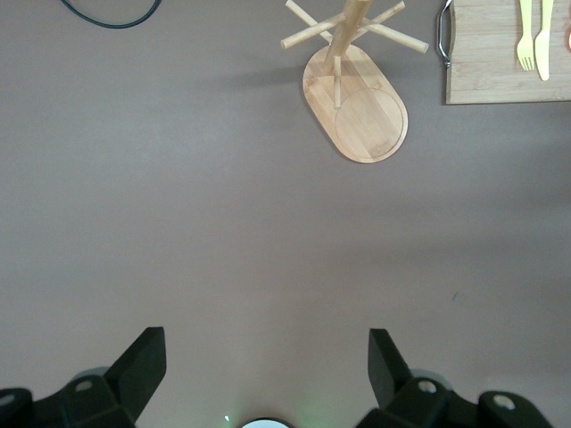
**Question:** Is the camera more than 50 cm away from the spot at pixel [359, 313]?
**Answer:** yep

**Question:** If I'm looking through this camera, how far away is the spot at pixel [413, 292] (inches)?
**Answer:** In this image, the depth of the spot at pixel [413, 292] is roughly 26.1 in.

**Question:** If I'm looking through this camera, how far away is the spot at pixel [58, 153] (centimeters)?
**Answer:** The spot at pixel [58, 153] sits 62.4 cm from the camera.

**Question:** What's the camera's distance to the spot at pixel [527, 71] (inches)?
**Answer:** The spot at pixel [527, 71] appears at a camera distance of 23.0 in.

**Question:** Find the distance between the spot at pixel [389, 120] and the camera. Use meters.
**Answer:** Relative to the camera, the spot at pixel [389, 120] sits at a depth of 0.604 m.

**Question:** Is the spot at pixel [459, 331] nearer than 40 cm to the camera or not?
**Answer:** nope

